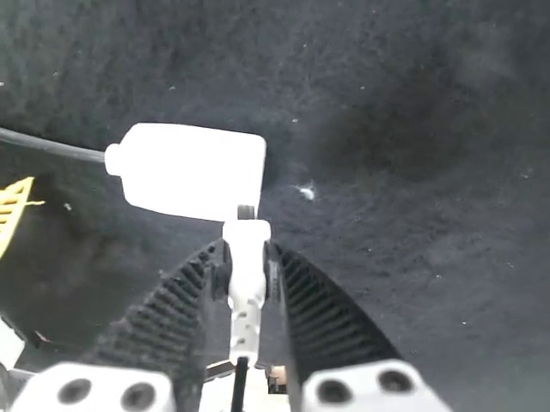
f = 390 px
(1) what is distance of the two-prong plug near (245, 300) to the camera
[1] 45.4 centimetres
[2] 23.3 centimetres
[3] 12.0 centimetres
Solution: [3]
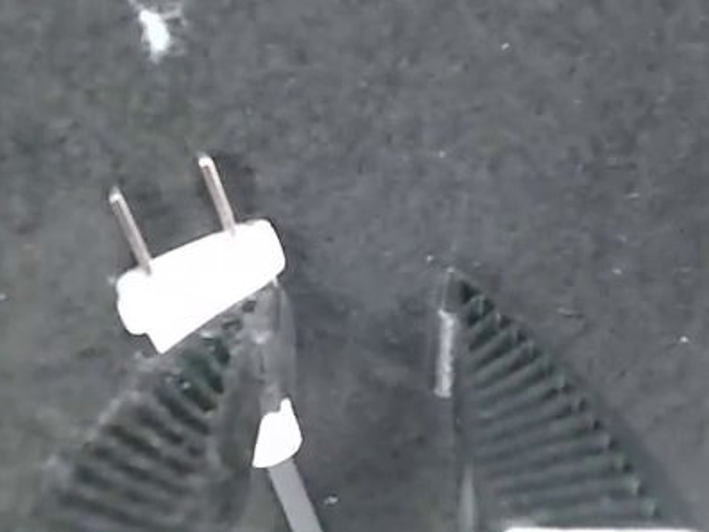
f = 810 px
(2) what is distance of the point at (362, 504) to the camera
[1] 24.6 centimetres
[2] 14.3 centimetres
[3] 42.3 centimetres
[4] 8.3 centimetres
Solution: [2]
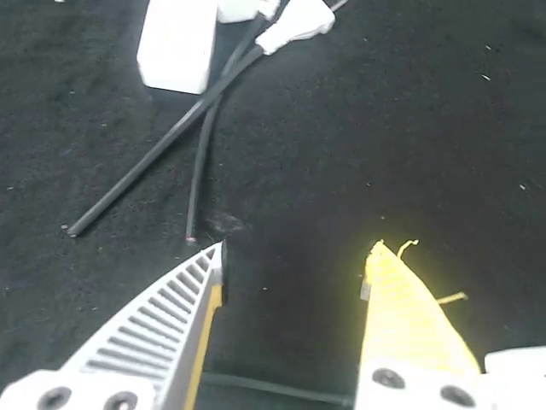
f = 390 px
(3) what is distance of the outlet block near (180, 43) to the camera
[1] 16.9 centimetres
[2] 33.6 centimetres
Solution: [1]
